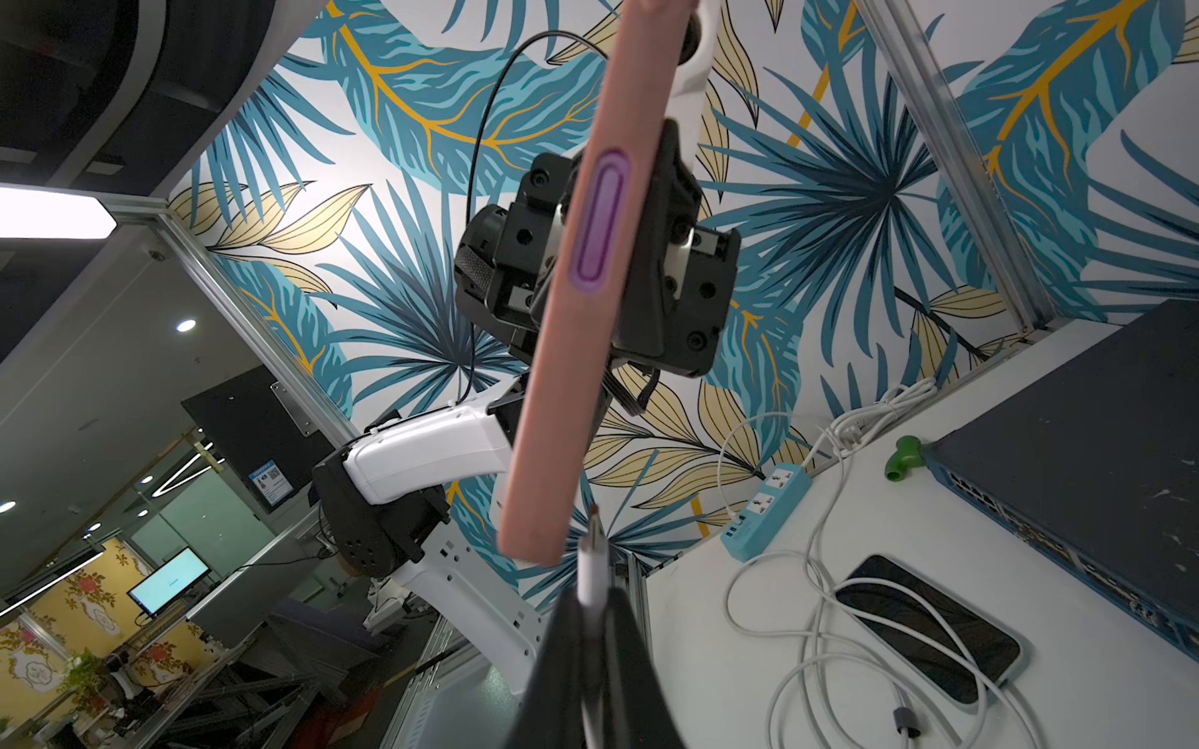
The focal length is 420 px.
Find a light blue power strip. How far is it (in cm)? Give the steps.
Pixel: (769, 511)
Edge pixels: (731, 556), (801, 468)
Apparent size = sqrt((801 - 731)^2 + (556 - 468)^2) = 112 px
True size ≈ 16.4 cm
Depth = focal length * true size / apparent size = 420 * 16.4 / 112 = 61.5 cm
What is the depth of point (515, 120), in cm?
61.4
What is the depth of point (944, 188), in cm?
61.4
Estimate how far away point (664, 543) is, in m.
0.779
